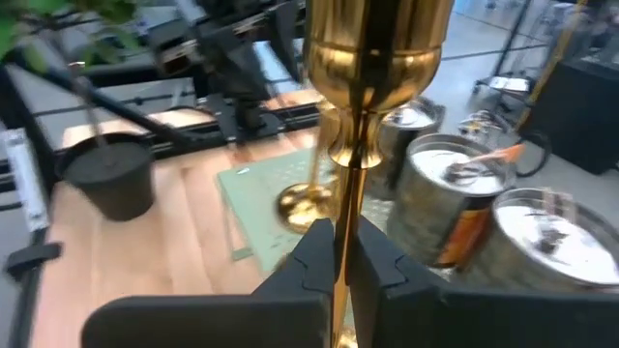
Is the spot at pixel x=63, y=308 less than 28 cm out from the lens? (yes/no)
no
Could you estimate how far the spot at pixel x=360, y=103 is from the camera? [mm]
73
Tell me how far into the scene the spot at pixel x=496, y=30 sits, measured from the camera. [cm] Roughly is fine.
463
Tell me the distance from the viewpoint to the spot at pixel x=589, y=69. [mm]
1968
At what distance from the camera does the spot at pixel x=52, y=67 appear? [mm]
437
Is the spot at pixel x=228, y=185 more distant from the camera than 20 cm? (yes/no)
yes
